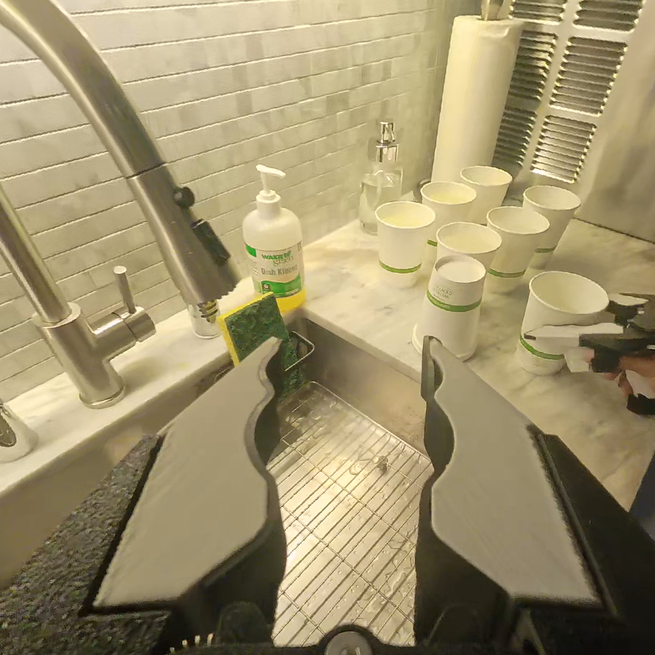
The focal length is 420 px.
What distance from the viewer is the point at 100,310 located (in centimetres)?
57.2

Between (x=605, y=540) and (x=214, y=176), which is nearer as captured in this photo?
(x=605, y=540)

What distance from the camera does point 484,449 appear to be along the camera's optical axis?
0.085 metres

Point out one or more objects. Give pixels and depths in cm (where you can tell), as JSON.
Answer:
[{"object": "curved brushed-steel faucet", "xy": [87, 83], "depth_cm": 25.9}, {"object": "black wire caddy", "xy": [298, 353]}, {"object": "yellow-and-green sponge", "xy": [247, 326], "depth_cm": 58.5}, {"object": "stainless steel sink", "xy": [370, 375], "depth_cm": 62.8}]

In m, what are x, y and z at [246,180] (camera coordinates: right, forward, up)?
(-0.113, 0.660, 0.204)

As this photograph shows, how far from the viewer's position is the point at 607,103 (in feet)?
2.499

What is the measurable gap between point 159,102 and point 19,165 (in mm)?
163

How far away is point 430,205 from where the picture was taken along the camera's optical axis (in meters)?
0.694

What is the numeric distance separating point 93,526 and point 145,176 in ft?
0.810

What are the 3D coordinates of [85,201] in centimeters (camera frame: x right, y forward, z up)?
(-26.4, 51.6, 13.3)

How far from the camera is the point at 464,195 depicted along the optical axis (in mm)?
724

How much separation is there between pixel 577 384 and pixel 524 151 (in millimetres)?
575

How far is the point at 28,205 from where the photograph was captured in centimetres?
48.0

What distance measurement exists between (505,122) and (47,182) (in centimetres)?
81.2

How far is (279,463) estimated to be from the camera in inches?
25.20

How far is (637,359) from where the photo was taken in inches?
16.82
